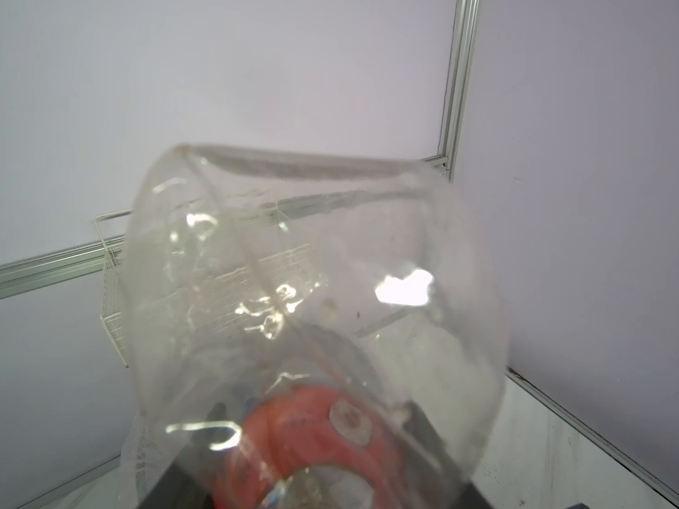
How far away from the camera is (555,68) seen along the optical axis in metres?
0.54

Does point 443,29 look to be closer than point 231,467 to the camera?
No

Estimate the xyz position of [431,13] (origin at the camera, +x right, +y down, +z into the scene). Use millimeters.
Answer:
(170, -424, 576)

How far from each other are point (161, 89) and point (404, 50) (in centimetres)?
43.3

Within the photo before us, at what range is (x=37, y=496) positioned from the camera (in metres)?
0.51

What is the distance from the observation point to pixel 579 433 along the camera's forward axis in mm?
615

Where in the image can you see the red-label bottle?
(313, 286)

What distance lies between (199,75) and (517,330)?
799 mm

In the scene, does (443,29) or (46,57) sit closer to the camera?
(46,57)

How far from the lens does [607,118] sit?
50.6cm

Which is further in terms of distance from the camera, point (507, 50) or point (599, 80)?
point (507, 50)

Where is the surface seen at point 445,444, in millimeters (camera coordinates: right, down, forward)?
(161, 274, 491)

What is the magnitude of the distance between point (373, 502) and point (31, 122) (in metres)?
0.49

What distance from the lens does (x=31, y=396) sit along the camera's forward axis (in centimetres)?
44.4

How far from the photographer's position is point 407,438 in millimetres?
92

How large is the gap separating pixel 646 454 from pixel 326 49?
34.42 inches

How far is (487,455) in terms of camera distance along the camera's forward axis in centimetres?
57.9

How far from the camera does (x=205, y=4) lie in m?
0.38
